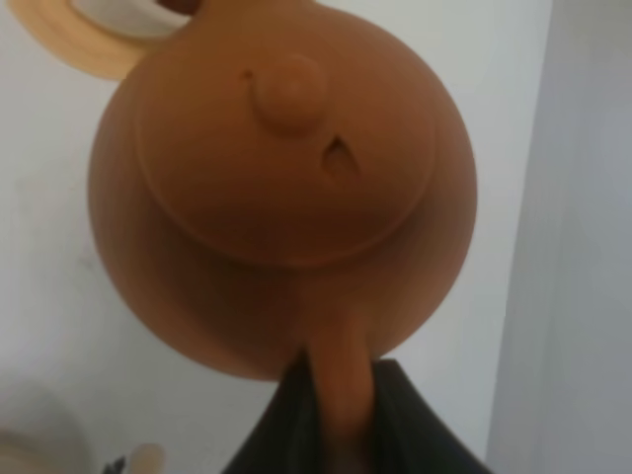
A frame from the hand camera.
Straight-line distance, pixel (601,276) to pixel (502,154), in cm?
12.1 cm
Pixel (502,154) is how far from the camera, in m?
0.352 m
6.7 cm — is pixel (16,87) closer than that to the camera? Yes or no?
No
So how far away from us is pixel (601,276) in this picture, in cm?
40.3 cm
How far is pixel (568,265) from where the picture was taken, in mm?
415 mm
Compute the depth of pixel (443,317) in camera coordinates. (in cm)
34.0 cm
